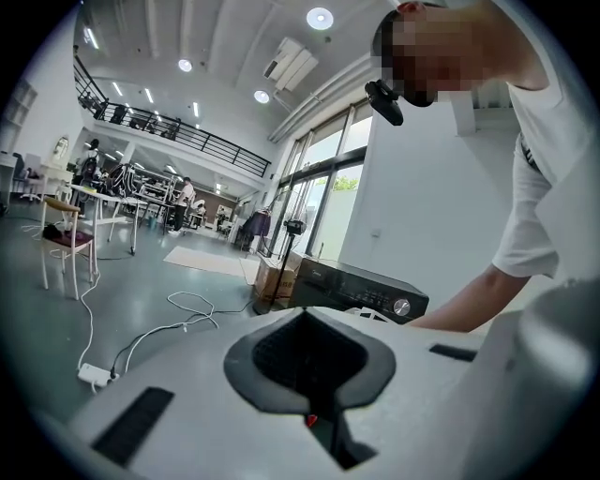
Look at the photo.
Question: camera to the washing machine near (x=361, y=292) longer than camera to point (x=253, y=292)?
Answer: no

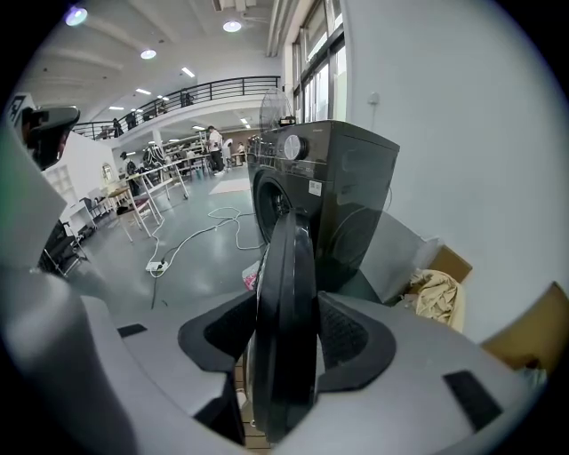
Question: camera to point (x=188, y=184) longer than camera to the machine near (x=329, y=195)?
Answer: yes

